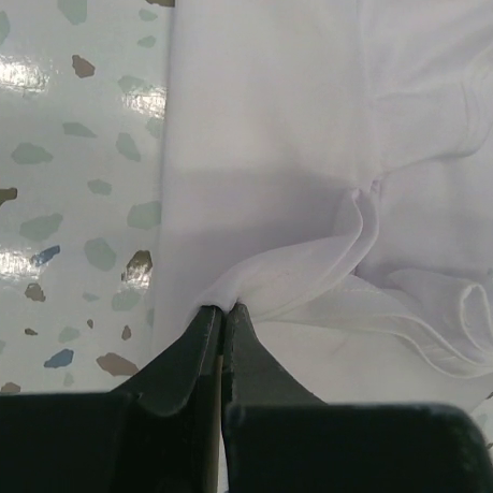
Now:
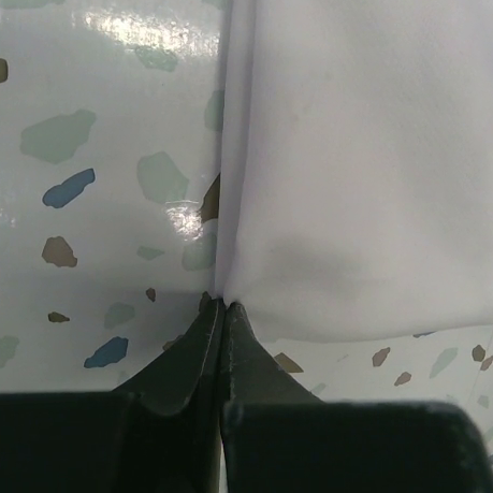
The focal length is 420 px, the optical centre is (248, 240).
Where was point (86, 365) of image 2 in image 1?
[45, 365]
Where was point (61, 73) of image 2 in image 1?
[45, 194]
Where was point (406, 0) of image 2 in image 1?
[257, 155]
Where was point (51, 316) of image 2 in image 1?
[26, 330]
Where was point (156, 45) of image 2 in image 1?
[99, 180]
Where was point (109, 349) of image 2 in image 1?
[60, 356]
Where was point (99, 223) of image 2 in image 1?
[60, 277]
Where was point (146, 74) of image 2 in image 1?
[93, 195]
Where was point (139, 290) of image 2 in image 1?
[82, 320]
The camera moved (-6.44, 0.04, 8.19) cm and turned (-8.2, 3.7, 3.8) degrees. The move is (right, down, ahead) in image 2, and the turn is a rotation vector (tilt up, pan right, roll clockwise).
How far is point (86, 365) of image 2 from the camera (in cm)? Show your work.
In image 1: (45, 365)
Lens distortion: small
With the camera's turn undone = (45, 365) rotated by (8.2, -3.7, -3.8) degrees = (25, 319)
Disparity in x = 25 - 86 = -61 px
Pixels from centre = 25 - 248 = -223 px
Depth = (focal length × move right - pixels from centre × move ahead) / disparity = (420 × (-6.44) - (-223) × 8.19) / (-61) = (-2704.8 - (-1826.37)) / (-61) = -878.43 / (-61) = 14.4 cm
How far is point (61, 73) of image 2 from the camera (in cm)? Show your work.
In image 1: (45, 194)
Lens distortion: small
With the camera's turn undone = (45, 194) rotated by (8.2, -3.7, -3.8) degrees = (0, 145)
Disparity in y = 145 - 73 = 72 px
Pixels from centre = 145 - 240 = -95 px
Depth = (focal length × move down - pixels from centre × move ahead) / disparity = (420 × 0.04 - (-95) × 8.19) / 72 = (16.8 - (-778.05)) / 72 = 794.85 / 72 = 11.0 cm
